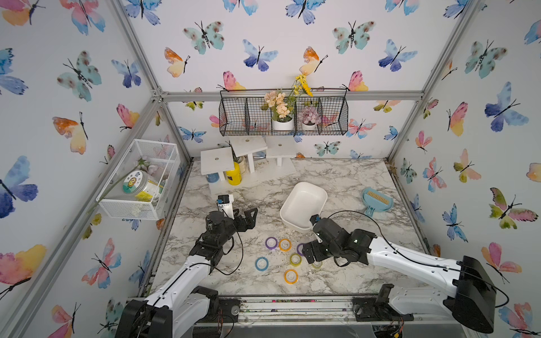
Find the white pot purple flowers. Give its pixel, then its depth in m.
(309, 117), 0.889 m
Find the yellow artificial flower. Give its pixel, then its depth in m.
(303, 84), 0.829 m
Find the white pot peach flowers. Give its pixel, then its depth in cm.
(281, 105), 82.0 cm
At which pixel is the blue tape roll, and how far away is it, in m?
(256, 266), 0.850 m
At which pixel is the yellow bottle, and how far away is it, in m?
(234, 177), 1.040 m
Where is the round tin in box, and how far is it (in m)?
(137, 181), 0.643 m
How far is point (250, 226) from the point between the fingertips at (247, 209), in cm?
10.1
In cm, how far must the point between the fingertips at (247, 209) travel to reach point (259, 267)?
23.8
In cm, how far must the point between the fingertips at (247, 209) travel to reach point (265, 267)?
24.2
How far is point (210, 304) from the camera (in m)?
0.645
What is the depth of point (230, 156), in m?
1.030
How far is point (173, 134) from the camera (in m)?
1.085
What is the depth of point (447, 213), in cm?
84.7
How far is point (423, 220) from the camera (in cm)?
100.3
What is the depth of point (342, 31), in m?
0.790
